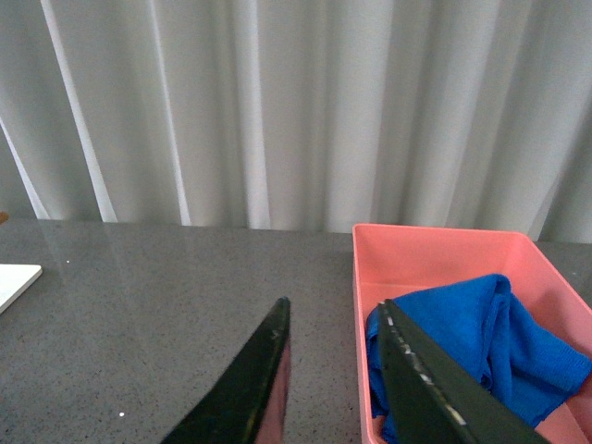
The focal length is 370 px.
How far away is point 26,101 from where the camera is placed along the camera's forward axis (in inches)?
25.41

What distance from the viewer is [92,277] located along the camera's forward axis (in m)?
0.592

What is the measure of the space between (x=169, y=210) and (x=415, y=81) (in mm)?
521

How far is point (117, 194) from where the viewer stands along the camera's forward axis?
718 mm

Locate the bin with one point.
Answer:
(435,240)

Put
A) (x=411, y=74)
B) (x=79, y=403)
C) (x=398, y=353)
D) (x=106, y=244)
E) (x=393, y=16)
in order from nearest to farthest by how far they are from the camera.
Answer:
(x=398, y=353) → (x=79, y=403) → (x=393, y=16) → (x=411, y=74) → (x=106, y=244)

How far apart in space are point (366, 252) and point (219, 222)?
0.337m

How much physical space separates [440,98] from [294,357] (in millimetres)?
455

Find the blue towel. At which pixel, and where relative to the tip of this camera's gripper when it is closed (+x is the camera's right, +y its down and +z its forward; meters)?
(481, 343), offset (0.181, 0.097, 0.273)

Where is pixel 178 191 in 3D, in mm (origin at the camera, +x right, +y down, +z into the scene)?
(-225, -67, 708)

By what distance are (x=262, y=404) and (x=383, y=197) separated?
662mm

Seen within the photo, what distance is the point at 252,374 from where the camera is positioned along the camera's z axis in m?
0.071

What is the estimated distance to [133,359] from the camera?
17.57 inches

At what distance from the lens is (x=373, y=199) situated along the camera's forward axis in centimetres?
67.6

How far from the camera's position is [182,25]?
0.549m

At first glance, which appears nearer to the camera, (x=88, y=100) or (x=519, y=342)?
(x=519, y=342)

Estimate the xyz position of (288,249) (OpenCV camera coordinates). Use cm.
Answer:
(-1.5, 4.1, 67.0)

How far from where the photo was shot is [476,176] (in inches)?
26.17

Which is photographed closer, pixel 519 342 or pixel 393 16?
pixel 519 342
